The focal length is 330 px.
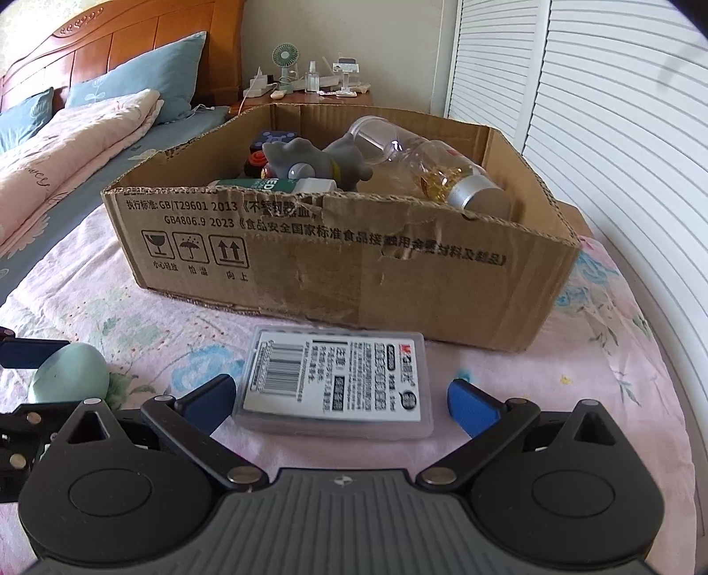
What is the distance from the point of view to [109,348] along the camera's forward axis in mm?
164

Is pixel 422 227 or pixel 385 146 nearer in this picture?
pixel 422 227

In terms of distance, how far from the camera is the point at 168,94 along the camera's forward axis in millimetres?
836

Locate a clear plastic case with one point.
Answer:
(336, 383)

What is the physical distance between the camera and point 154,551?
0.110 ft

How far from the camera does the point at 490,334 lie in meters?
0.16

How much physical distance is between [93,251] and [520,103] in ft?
2.77

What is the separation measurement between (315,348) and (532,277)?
4.23 inches

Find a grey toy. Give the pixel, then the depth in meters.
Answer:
(310,164), 0.202 meters

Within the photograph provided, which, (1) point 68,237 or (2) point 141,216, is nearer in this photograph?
(2) point 141,216

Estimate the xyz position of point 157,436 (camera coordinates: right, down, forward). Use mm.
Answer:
(-48, 35, 72)

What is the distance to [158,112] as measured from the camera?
0.82 m

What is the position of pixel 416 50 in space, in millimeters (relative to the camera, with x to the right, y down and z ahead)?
(307, -1051, 1044)

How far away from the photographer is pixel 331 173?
0.21m

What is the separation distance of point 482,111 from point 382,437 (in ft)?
3.41

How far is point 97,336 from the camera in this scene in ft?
0.56

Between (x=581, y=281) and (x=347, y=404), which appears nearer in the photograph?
(x=347, y=404)

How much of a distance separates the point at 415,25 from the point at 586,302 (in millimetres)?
1372

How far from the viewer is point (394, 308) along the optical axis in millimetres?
160
